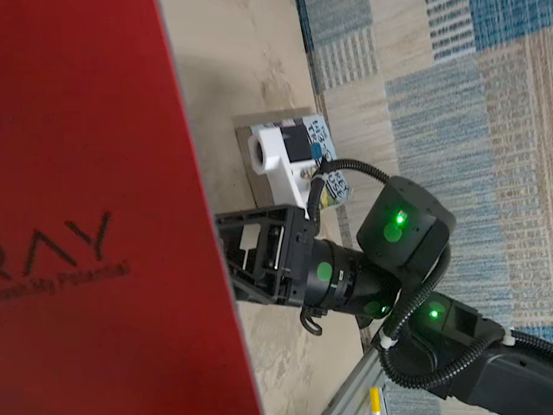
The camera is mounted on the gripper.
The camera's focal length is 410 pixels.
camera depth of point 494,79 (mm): 584
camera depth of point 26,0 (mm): 90
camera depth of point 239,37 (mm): 529
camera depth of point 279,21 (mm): 613
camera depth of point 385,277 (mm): 354
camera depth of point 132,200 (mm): 92
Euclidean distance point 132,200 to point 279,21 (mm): 576
